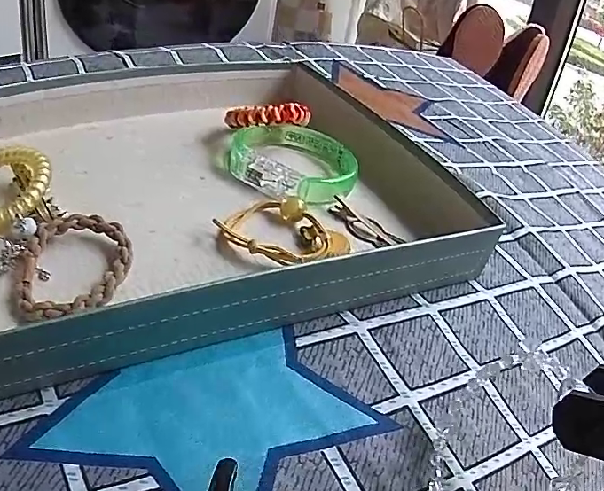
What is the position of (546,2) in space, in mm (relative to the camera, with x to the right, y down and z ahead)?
(607, -608, 1139)

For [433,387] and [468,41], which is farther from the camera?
[468,41]

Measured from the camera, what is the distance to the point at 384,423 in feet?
0.654

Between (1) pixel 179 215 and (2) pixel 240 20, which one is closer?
(1) pixel 179 215

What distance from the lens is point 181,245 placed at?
0.818 ft

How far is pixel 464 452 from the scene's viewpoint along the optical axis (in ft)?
0.643

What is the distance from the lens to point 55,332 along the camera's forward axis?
6.29 inches

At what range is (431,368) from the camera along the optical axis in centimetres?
22.9

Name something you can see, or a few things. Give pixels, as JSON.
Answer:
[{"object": "translucent green plastic bangle", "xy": [294, 164]}]

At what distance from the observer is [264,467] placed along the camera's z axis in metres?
0.172

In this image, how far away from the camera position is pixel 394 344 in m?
0.233

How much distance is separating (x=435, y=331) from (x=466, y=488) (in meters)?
0.079

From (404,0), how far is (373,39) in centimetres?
12.0

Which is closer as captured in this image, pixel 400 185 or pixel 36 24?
pixel 400 185

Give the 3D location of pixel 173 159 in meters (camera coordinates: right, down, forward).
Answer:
(-0.072, -0.052, 0.311)

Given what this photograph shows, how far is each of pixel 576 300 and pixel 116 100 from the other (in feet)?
1.021

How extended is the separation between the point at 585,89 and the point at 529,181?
482.8cm

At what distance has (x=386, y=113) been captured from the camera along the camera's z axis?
0.451 meters
